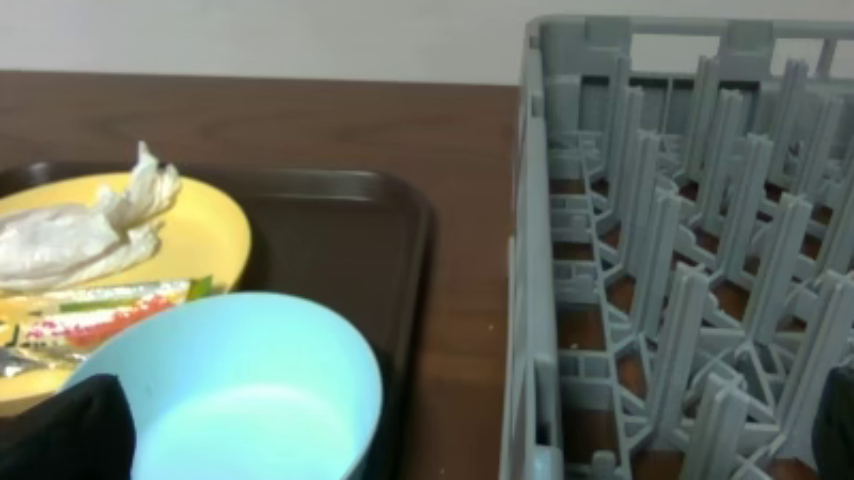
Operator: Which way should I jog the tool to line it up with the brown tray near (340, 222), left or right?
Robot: It's left for the brown tray near (340, 222).
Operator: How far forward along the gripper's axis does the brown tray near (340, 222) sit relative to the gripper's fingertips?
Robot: 303 millimetres.
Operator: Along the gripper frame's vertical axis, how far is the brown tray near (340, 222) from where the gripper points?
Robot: Go 128 millimetres down.
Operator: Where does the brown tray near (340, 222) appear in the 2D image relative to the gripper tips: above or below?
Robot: In the 2D image, the brown tray near (340, 222) is above the gripper tips.
